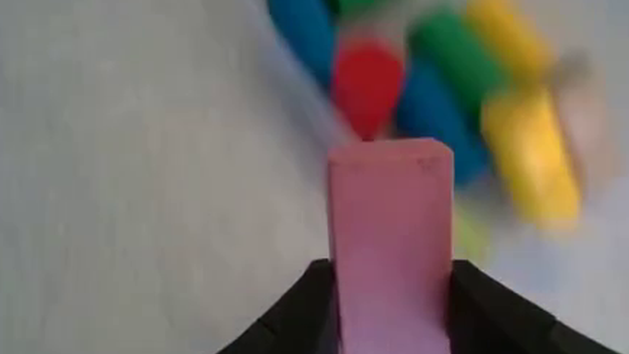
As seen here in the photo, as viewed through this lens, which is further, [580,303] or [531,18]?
[531,18]

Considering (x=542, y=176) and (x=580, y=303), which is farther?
(x=580, y=303)

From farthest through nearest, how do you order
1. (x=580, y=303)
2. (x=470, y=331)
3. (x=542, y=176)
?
(x=580, y=303) → (x=542, y=176) → (x=470, y=331)

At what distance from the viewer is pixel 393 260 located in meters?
0.10

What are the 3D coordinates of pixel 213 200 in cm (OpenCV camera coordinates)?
(-5.0, 1.2, 24.2)

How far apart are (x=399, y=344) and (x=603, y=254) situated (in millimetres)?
192

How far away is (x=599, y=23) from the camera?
27.7 cm

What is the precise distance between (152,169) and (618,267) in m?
0.25

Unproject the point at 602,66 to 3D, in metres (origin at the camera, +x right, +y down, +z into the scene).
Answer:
(0.169, -0.065, 0.269)

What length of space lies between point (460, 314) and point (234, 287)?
0.514 feet

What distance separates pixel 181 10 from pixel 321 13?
0.282 ft

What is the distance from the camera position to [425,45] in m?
0.24

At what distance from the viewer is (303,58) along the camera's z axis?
0.776 feet

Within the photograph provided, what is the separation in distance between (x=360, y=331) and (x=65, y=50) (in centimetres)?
23.8

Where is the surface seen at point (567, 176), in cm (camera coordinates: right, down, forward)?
(11.8, 0.0, 21.1)

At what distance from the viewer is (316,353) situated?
0.06m

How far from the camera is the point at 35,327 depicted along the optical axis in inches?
8.79

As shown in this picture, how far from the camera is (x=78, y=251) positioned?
9.18 inches

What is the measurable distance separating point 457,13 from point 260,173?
0.414ft

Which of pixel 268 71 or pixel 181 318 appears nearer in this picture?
pixel 181 318

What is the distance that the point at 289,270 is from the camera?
0.763 ft

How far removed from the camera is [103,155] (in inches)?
9.72

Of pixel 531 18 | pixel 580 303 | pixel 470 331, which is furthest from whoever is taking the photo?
pixel 531 18
